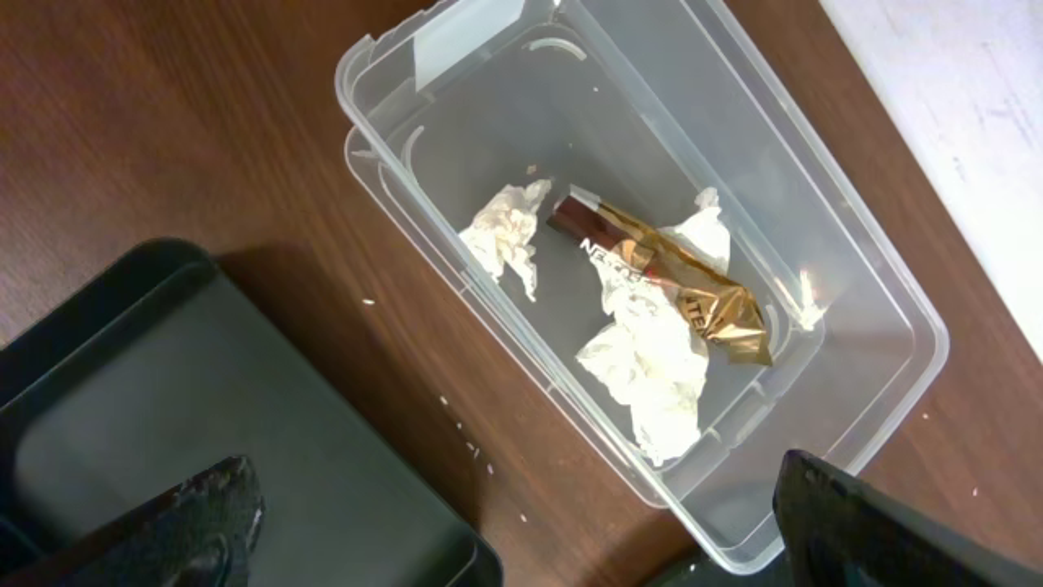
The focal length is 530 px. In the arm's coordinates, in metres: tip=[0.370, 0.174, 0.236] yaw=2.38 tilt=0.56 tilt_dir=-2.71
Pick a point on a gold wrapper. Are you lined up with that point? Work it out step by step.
Gold wrapper: at (714, 302)
Where the gripper would land: (434, 369)
Offset right in the picture: about 0.168 m
Offset up in the picture: about 0.044 m
Picture right, in the arm's axes = (cos(yaw), sin(yaw)) = (cos(2.38), sin(2.38)) = (-0.724, 0.690)
Picture up, in the arm's axes = (-sin(yaw), cos(yaw)) = (-0.690, -0.724)
Move = offset right * picture right + offset up * picture up = 0.168 * (-0.724, 0.690) + 0.044 * (-0.690, -0.724) = (-0.152, 0.084) m
New position = tip + move = (0.370, 0.174) + (-0.152, 0.084) = (0.218, 0.258) m
Length of the move = sqrt((-0.152)^2 + 0.084^2) = 0.174 m
Lined up (within 0.02 m)? 0.174 >= 0.02, so no
